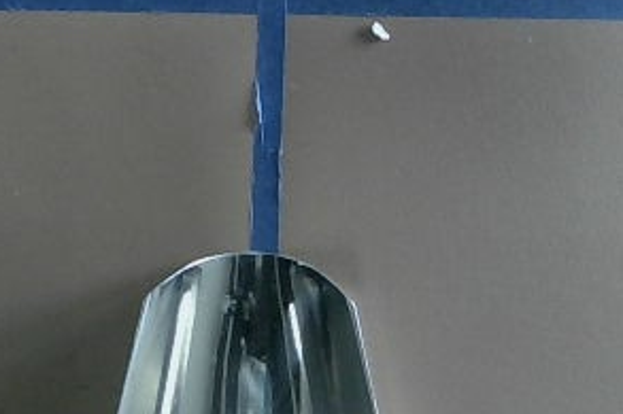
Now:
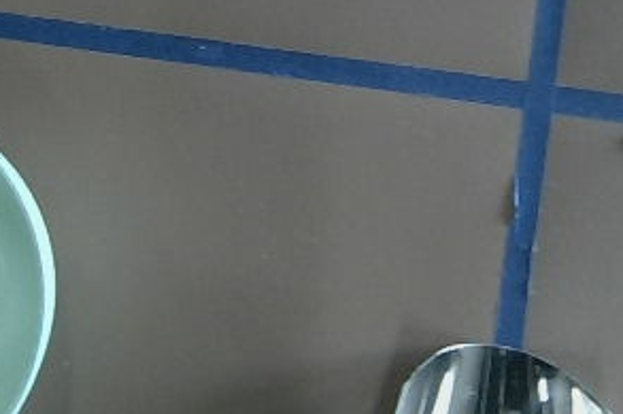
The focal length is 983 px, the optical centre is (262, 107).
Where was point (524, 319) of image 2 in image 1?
[277, 223]
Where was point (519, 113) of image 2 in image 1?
[254, 19]
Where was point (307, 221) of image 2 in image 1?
[55, 152]
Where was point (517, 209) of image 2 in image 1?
[261, 114]
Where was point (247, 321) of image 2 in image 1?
[5, 260]
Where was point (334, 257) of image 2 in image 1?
[86, 185]
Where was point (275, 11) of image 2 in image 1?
out of view
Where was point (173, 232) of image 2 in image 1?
out of view
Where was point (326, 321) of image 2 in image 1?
[83, 250]
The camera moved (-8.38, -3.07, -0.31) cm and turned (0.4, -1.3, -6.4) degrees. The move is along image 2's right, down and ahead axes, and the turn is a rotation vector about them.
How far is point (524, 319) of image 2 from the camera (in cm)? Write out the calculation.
In image 1: (277, 223)
Lens distortion: small
With the camera's turn undone = (277, 223) rotated by (-0.4, 1.3, 6.4) degrees = (286, 232)
Disparity in x = 286 - 524 = -238 px
Pixels from centre = 286 - 262 = 24 px
Depth = (focal length × move right - pixels from centre × move ahead) / disparity = (983 × (-8.38) - 24 × (-0.31)) / (-238) = (-8237.54 - (-7.44)) / (-238) = -8230.1 / (-238) = 34.6 cm
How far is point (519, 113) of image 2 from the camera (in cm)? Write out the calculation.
In image 1: (254, 19)
Lens distortion: small
With the camera's turn undone = (254, 19) rotated by (-0.4, 1.3, 6.4) degrees = (286, 27)
Disparity in x = 286 - 519 = -233 px
Pixels from centre = 286 - 262 = 24 px
Depth = (focal length × move right - pixels from centre × move ahead) / disparity = (983 × (-8.38) - 24 × (-0.31)) / (-233) = (-8237.54 - (-7.44)) / (-233) = -8230.1 / (-233) = 35.3 cm
